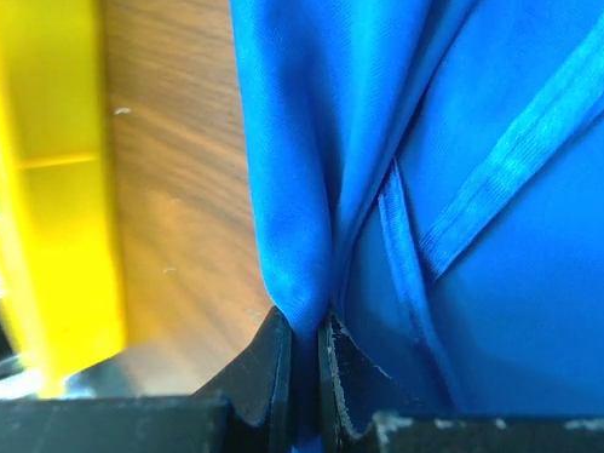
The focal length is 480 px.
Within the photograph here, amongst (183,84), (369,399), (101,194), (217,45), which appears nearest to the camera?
(369,399)

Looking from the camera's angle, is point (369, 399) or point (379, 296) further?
point (379, 296)

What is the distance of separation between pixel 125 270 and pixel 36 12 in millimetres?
164

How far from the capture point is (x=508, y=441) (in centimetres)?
3.1

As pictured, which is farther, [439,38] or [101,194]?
[101,194]

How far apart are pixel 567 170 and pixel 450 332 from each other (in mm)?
47

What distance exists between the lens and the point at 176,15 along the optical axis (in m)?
0.20

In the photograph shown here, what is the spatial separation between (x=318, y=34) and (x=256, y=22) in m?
0.02

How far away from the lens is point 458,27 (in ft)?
0.33

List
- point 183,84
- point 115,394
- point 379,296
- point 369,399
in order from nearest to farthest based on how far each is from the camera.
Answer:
point 369,399 → point 379,296 → point 183,84 → point 115,394

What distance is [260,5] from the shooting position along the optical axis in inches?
4.66

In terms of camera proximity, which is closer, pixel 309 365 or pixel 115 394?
pixel 309 365

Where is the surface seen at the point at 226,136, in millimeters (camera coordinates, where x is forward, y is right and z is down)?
(185, -29, -34)

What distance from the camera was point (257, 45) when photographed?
4.68 inches

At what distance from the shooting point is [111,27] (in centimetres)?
25.0

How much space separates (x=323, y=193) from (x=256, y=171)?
18mm

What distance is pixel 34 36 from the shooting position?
233mm

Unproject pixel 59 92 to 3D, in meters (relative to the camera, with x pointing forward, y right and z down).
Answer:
(0.253, -0.125, -0.069)

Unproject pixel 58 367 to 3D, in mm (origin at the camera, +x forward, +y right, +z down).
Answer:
(328, -170, 99)

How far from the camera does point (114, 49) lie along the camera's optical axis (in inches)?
9.97

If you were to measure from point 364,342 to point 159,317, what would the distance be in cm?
19.6

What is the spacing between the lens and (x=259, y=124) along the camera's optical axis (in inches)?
4.68

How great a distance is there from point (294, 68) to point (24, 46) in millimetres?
176
